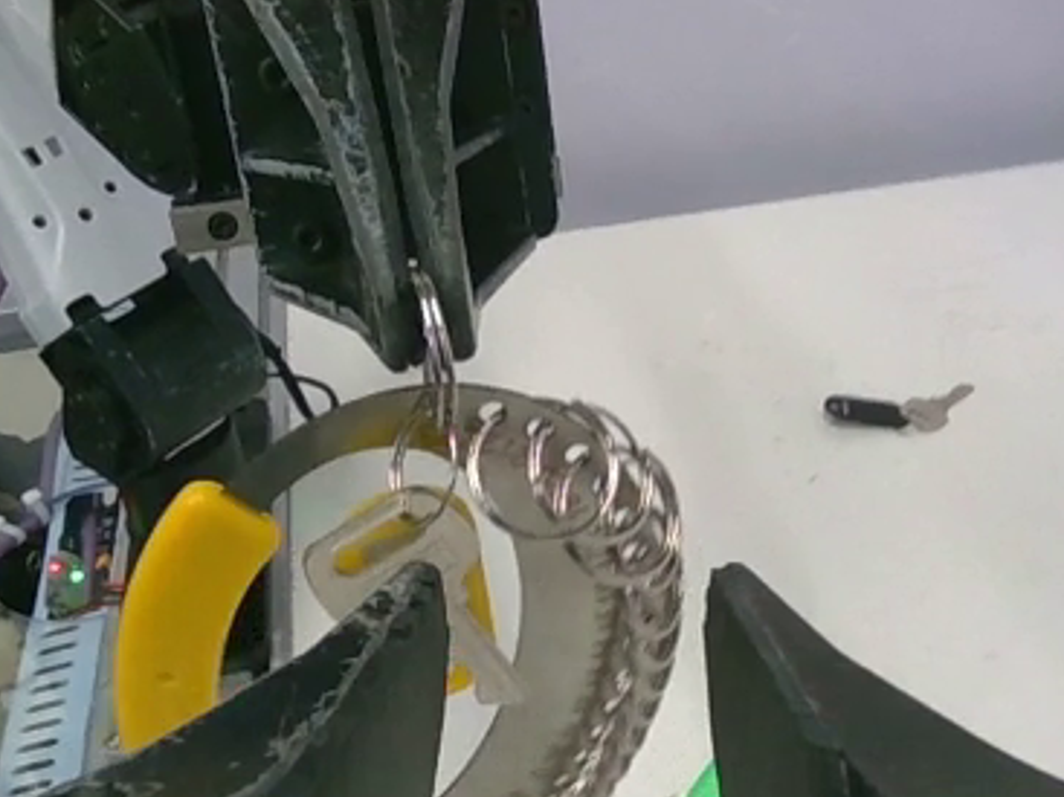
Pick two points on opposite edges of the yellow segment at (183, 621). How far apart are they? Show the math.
Actual size: about 1.7 cm
Endpoints: (126, 600), (224, 637)
Size in the image = sqrt((224 - 126)^2 + (637 - 600)^2) = 105 px
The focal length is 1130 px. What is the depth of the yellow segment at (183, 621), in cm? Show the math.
Distance from the camera = focal length * actual size / size in the image = 1130 * 1.7 / 105 = 18.3 cm
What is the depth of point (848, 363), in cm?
66.6
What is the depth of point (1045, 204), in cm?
80.0
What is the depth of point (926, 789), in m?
0.076
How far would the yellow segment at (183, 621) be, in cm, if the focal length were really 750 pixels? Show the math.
Distance from the camera = focal length * actual size / size in the image = 750 * 1.7 / 105 = 12.1 cm
